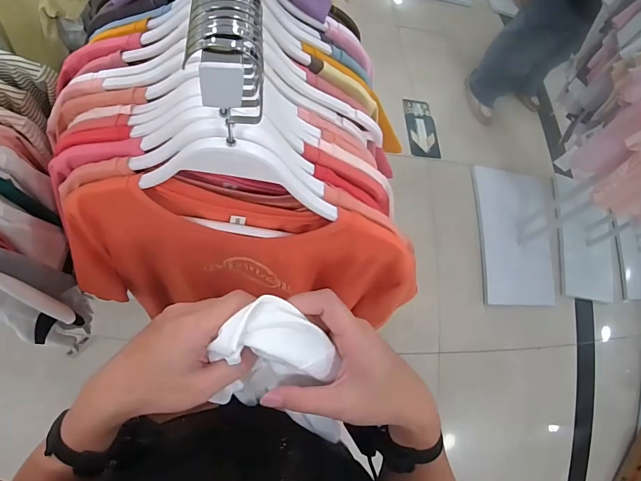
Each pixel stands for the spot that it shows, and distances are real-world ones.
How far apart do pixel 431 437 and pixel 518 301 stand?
1487mm

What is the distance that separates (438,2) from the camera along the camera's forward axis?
2.043 metres

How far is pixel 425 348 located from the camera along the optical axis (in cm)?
157.4

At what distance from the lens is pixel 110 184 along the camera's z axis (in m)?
0.387

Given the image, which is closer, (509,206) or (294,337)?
(294,337)

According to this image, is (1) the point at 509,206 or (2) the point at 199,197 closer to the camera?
(2) the point at 199,197

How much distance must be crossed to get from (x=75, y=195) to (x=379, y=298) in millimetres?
379

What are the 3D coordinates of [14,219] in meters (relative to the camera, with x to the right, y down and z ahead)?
(-0.370, -0.026, 0.431)

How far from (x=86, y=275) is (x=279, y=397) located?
360 millimetres

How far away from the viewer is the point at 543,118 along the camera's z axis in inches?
75.58

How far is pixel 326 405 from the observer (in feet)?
1.029

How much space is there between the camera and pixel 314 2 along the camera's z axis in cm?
47.3

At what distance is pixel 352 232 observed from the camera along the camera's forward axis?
16.46 inches

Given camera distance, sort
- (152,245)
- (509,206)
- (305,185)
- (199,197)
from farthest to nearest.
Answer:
(509,206) → (152,245) → (199,197) → (305,185)

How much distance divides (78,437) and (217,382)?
4.99 inches

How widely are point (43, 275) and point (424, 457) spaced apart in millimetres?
510

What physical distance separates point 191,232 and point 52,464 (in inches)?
11.75

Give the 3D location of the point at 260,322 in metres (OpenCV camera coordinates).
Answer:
(-0.042, 0.059, 0.306)

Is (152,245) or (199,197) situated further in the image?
(152,245)

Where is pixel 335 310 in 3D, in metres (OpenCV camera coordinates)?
(0.012, 0.051, 0.317)

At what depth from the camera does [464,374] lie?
1551 mm

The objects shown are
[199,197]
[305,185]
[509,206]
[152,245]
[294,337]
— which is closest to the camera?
[294,337]

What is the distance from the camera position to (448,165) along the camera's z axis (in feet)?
5.789
